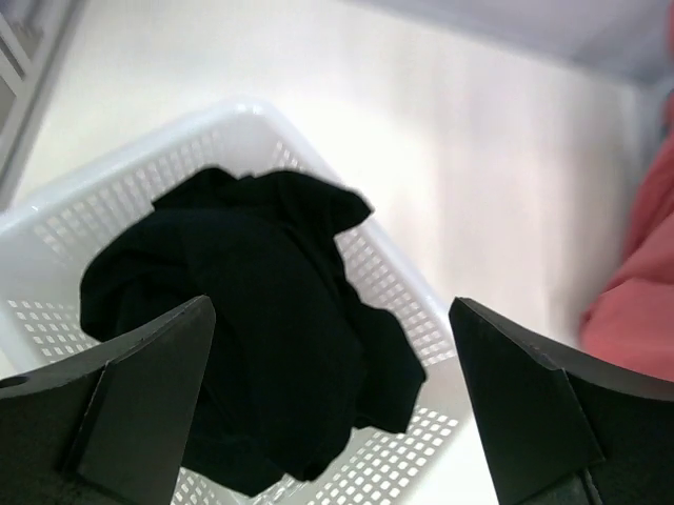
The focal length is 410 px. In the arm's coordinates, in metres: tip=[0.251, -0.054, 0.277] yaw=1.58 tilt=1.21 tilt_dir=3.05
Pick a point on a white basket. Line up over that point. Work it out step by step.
White basket: pixel (254, 105)
Where the gripper would land: (283, 347)
Offset right in the picture ~ -0.033 m
Offset up in the picture ~ 0.219 m
Picture right, in the arm's axes = (cos(yaw), sin(yaw)) = (cos(1.58), sin(1.58)) = (-0.009, 1.000)
Picture up, in the arm's axes = (-sin(yaw), cos(yaw)) = (-1.000, -0.009)
Move = offset right * picture right + offset up * picture up = -0.033 * (-0.009, 1.000) + 0.219 * (-1.000, -0.009) = (-0.219, -0.035) m
Goal = tip + move = (0.251, -0.054) + (-0.219, -0.035) = (0.032, -0.089) m
Distance to move = sqrt((-0.219)**2 + (-0.035)**2) = 0.222 m
Lined up already (within 0.02 m)? 0.222 >= 0.02, so no
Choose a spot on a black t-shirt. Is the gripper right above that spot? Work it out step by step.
Black t-shirt: pixel (254, 317)
Where the gripper would land: (283, 347)
Offset right in the picture ~ -0.020 m
Offset up in the picture ~ 0.019 m
Picture right, in the arm's axes = (cos(yaw), sin(yaw)) = (cos(1.58), sin(1.58)) = (-0.009, 1.000)
Picture up, in the arm's axes = (-sin(yaw), cos(yaw)) = (-1.000, -0.009)
Move = offset right * picture right + offset up * picture up = -0.020 * (-0.009, 1.000) + 0.019 * (-1.000, -0.009) = (-0.019, -0.020) m
Goal = tip + move = (0.251, -0.054) + (-0.019, -0.020) = (0.232, -0.074) m
Distance to move = sqrt((-0.019)**2 + (-0.020)**2) = 0.028 m
Lined up (within 0.02 m)? 0.028 >= 0.02, so no
